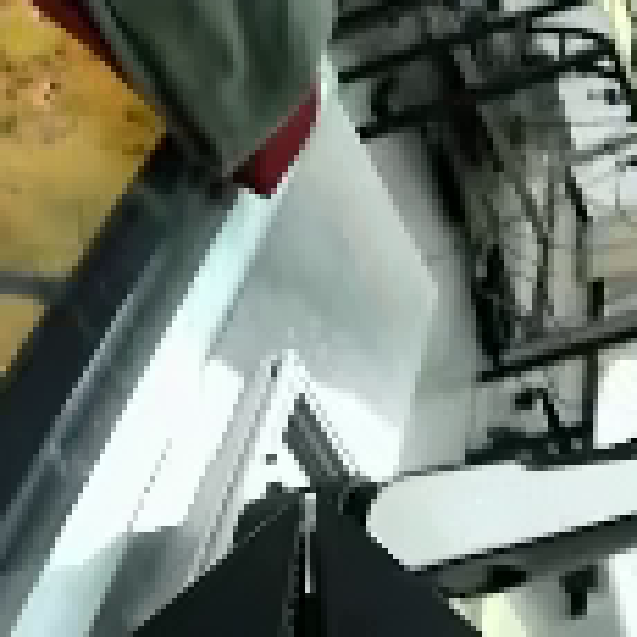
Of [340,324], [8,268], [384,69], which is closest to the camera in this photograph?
[8,268]

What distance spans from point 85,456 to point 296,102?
12.42 inches

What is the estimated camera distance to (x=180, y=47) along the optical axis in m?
0.834

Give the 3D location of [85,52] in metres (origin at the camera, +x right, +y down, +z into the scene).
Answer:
(-0.141, -0.161, 0.808)

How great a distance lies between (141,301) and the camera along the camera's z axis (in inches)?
31.50

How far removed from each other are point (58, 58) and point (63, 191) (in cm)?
8.6

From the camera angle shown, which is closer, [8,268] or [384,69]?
[8,268]

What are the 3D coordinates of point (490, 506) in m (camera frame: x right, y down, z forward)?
(0.091, 0.100, 0.705)

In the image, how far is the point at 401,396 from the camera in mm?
1130

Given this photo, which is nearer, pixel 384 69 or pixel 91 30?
pixel 91 30

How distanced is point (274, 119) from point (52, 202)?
0.691ft

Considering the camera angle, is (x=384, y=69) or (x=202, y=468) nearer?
(x=202, y=468)

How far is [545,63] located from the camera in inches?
122.53

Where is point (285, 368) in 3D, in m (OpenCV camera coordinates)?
(-0.023, 0.035, 0.920)

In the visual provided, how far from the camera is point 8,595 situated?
61.8cm

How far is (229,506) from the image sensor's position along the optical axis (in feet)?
2.625

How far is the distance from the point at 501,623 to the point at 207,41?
54.0 cm

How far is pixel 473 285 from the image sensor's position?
150.70 inches

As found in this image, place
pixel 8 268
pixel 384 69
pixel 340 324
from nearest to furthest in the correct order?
1. pixel 8 268
2. pixel 340 324
3. pixel 384 69

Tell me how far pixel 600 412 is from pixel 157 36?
43.31 inches

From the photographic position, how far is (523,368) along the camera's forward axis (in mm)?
3786

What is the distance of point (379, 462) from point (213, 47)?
0.370m

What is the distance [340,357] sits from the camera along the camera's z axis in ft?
3.417
